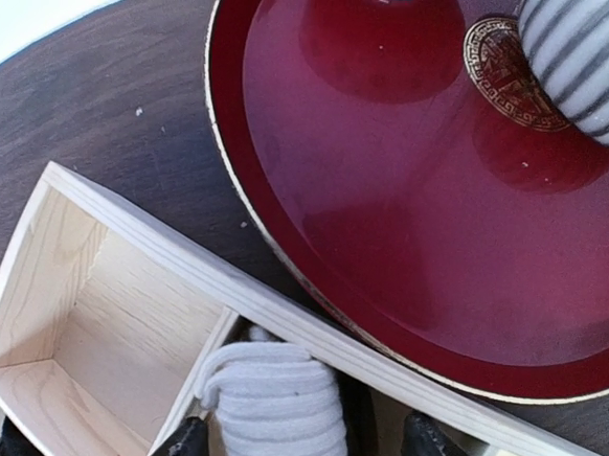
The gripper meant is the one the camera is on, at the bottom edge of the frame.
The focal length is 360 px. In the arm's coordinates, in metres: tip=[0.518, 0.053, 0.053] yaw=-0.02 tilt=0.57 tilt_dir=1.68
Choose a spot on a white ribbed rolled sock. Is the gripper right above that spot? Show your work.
White ribbed rolled sock: at (280, 426)
Spot straight below the gripper: (306, 435)
Error right in the image: about -0.005 m
Error up in the image: about 0.008 m
Image right, in the arm's axes = (cos(yaw), sin(yaw)) = (cos(-0.02), sin(-0.02)) = (1.000, -0.020)
Image up, in the arm's axes = (-sin(yaw), cos(yaw)) = (0.020, 1.000)
Move = error right * image right + error up * image up = -0.005 * (1.000, -0.020) + 0.008 * (0.020, 1.000) = (-0.005, 0.008) m
Target = tip + move = (0.518, 0.053) + (-0.005, 0.008) = (0.513, 0.061) m
Distance to move = sqrt((-0.005)^2 + 0.008^2) = 0.009 m
Lined up (within 0.02 m)? 0.009 < 0.02, so yes
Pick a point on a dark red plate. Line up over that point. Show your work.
Dark red plate: at (432, 206)
Spot straight below the gripper: (306, 435)
Error right in the image: about 0.049 m
Error up in the image: about 0.076 m
Image right, in the arm's axes = (cos(yaw), sin(yaw)) = (cos(-0.02), sin(-0.02)) = (1.000, -0.020)
Image up, in the arm's axes = (-sin(yaw), cos(yaw)) = (0.020, 1.000)
Move = error right * image right + error up * image up = 0.049 * (1.000, -0.020) + 0.076 * (0.020, 1.000) = (0.051, 0.075) m
Target = tip + move = (0.518, 0.053) + (0.051, 0.075) = (0.569, 0.128) m
Distance to move = sqrt(0.051^2 + 0.075^2) = 0.091 m
Already lined up (within 0.02 m)? 0.091 >= 0.02, so no
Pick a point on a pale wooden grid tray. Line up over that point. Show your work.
Pale wooden grid tray: at (307, 326)
Spot straight below the gripper: (306, 435)
Error right in the image: about 0.001 m
Error up in the image: about 0.033 m
Image right, in the arm's axes = (cos(yaw), sin(yaw)) = (cos(-0.02), sin(-0.02)) = (1.000, -0.020)
Image up, in the arm's axes = (-sin(yaw), cos(yaw)) = (0.020, 1.000)
Move = error right * image right + error up * image up = 0.001 * (1.000, -0.020) + 0.033 * (0.020, 1.000) = (0.002, 0.033) m
Target = tip + move = (0.518, 0.053) + (0.002, 0.033) = (0.520, 0.086) m
Distance to move = sqrt(0.002^2 + 0.033^2) = 0.033 m
Already lined up (within 0.02 m)? 0.033 >= 0.02, so no
